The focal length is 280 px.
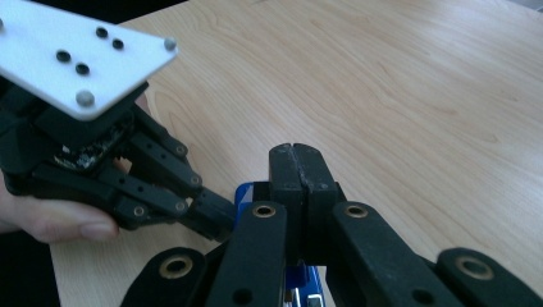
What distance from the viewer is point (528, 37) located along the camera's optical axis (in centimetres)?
33.3

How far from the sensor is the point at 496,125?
0.26 metres

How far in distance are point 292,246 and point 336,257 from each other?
13 millimetres

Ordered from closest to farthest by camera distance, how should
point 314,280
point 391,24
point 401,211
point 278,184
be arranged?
point 278,184
point 314,280
point 401,211
point 391,24

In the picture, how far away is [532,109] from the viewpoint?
0.27 metres

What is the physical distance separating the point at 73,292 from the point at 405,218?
239 mm

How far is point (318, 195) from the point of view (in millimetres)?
77

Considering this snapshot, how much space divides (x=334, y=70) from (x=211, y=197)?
207 mm

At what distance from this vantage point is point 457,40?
336 millimetres

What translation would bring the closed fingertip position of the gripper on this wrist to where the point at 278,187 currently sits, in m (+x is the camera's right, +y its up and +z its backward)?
(-0.007, -0.003, 0.034)

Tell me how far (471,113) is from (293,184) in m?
0.27

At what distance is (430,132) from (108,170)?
258 mm

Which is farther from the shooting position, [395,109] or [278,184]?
[395,109]

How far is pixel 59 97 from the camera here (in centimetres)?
9.2

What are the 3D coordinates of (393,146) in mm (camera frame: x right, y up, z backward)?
(109, 6, -246)

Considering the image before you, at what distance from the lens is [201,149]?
25.4 cm

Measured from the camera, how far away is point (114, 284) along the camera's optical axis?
0.617 feet

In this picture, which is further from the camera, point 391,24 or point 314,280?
point 391,24

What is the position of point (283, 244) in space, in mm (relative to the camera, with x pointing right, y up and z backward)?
(3, -20, -60)

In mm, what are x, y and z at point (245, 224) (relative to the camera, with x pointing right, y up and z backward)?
(-6, -17, -65)

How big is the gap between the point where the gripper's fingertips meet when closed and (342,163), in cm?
13.6

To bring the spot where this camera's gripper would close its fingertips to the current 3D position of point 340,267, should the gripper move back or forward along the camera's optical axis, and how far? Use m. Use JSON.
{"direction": "back", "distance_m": 0.042}

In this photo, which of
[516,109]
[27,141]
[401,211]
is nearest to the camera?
[27,141]

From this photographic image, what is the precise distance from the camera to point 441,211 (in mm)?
208

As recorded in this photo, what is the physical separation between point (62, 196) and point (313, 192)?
5.24 inches

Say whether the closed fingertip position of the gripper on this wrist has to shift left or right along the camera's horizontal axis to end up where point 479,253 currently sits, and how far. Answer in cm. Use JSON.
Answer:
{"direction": "right", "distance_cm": 3.5}

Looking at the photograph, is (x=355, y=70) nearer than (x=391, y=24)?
Yes
